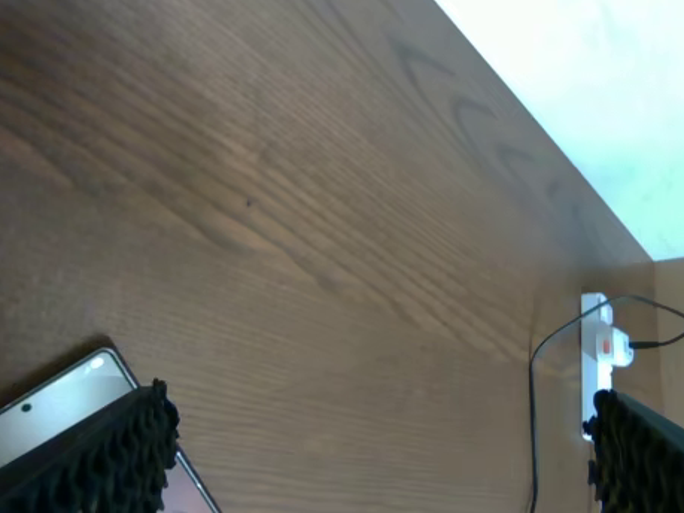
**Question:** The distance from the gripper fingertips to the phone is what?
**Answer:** 19cm

